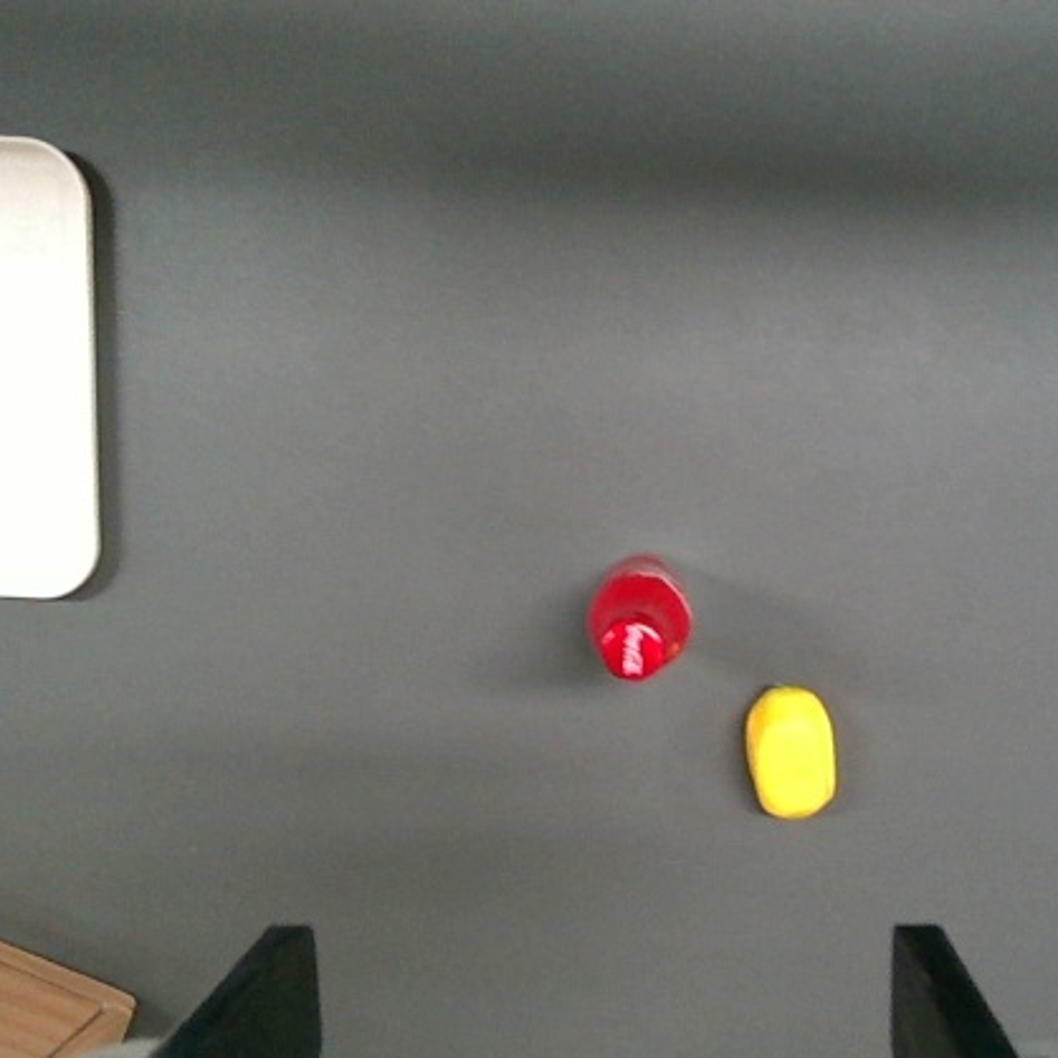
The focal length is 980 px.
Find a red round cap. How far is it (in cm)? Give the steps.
Location: (634, 646)
Opposite edges: (618, 620), (647, 676)
Size in pixels = √((647 - 618)² + (676 - 620)²) = 63 px
Real size ≈ 2.7 cm
Distance = focal length × real size / size in pixels = 980 × 2.7 / 63 = 42.0 cm
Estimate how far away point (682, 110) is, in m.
0.56
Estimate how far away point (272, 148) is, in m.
0.56
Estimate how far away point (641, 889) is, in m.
0.62
